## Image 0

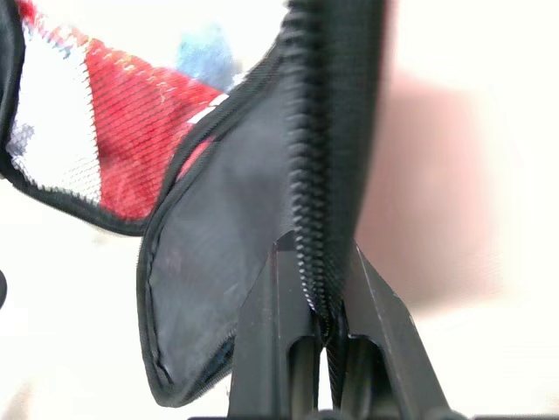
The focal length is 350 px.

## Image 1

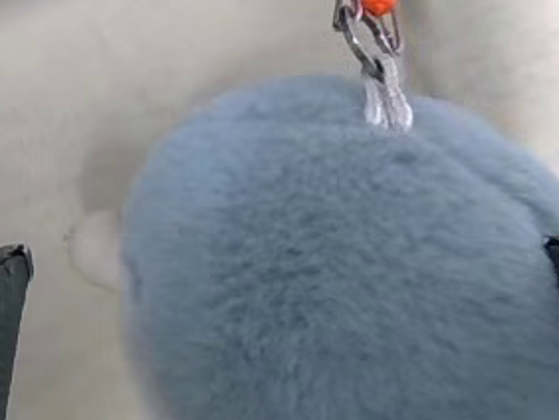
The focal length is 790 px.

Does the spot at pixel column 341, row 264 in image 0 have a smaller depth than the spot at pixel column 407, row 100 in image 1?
yes
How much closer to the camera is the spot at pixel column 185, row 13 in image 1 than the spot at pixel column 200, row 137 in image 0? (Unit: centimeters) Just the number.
5.2
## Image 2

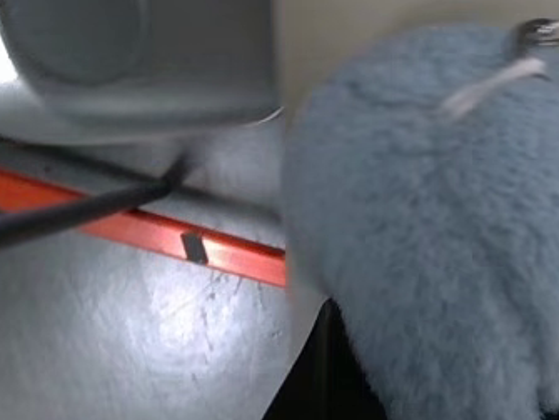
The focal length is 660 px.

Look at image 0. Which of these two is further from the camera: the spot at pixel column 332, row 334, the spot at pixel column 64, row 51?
spot at pixel column 64, row 51
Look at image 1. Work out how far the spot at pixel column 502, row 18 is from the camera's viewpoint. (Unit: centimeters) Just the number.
15.3
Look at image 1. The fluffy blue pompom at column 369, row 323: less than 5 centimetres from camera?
no
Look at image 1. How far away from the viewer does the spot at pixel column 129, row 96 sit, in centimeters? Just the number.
14.8
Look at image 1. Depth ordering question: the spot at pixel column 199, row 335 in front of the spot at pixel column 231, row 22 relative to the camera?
yes
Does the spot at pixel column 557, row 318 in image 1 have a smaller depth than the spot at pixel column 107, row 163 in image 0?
yes
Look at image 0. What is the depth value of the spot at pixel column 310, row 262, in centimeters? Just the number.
6.0
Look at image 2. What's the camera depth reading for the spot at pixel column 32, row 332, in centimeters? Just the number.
91.5
